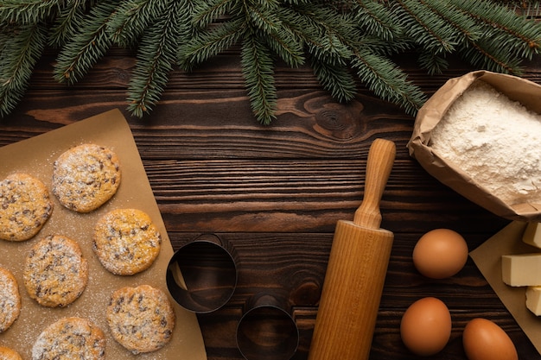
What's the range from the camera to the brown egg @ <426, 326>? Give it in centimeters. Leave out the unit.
62.3
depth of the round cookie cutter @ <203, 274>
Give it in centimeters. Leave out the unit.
66.2
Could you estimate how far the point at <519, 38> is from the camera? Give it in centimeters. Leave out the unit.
61.1
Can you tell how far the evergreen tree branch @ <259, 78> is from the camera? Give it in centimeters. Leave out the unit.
64.8
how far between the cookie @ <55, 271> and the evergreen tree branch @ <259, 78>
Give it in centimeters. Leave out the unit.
27.7
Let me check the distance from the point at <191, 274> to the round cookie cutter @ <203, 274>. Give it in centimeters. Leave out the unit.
1.2
